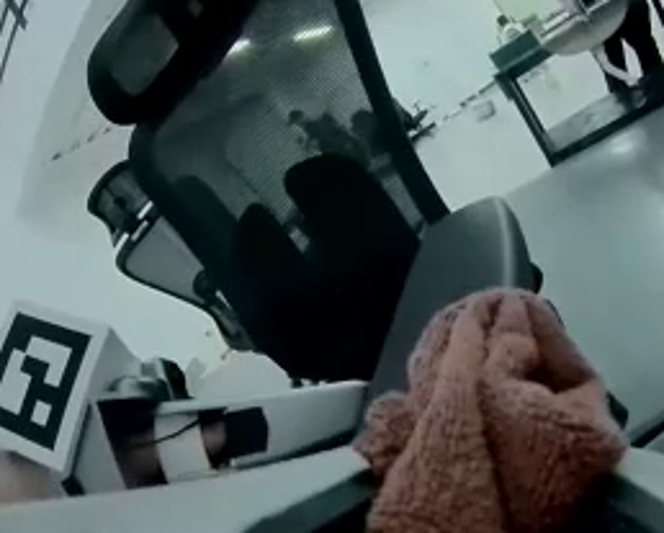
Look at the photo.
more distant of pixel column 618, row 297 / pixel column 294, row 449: Pixel column 618, row 297.
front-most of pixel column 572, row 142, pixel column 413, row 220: Pixel column 413, row 220.
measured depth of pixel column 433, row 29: 567.0 centimeters.
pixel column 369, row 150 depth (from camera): 45.0 centimeters.
